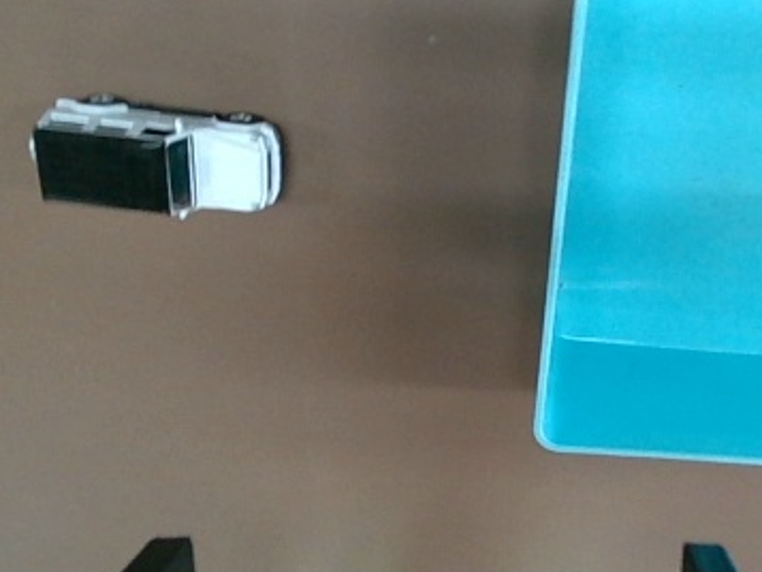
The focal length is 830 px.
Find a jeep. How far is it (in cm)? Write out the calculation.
Position in the image: (156, 163)
Edges: (32, 144), (281, 175)
Size in pixels = √((281 − 32)² + (175 − 144)²) = 251 px
True size ≈ 13.0 cm
Depth = focal length × true size ÷ size in pixels = 830 × 13.0 ÷ 251 = 43.0 cm
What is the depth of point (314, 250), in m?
0.506
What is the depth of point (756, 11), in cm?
43.6
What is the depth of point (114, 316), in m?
0.531
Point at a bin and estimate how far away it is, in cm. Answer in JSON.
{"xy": [750, 434], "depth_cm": 45.5}
